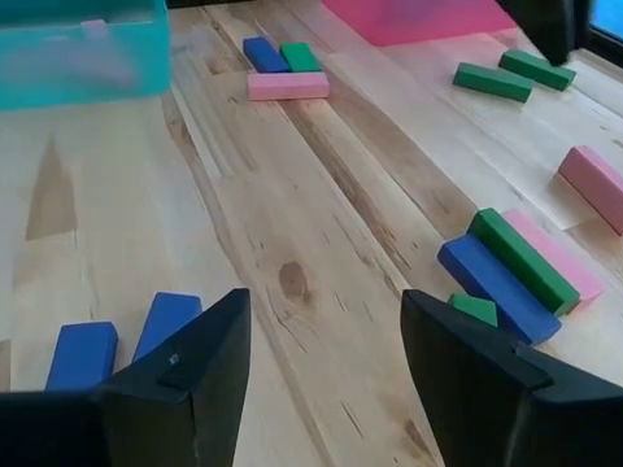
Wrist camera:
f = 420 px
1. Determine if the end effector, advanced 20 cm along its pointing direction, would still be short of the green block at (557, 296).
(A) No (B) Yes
(A) No
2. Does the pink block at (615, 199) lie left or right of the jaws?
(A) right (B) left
(A) right
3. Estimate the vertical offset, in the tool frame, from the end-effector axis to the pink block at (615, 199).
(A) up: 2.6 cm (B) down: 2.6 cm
(B) down: 2.6 cm
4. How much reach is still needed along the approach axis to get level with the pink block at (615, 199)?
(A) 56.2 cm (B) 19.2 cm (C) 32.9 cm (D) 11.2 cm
(B) 19.2 cm
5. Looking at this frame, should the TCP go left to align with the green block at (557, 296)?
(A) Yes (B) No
(B) No
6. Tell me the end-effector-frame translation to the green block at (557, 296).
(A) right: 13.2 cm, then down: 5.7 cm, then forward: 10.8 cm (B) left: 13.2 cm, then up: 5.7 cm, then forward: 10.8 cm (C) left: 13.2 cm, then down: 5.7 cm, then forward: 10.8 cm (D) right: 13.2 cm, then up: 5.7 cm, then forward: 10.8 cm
(A) right: 13.2 cm, then down: 5.7 cm, then forward: 10.8 cm
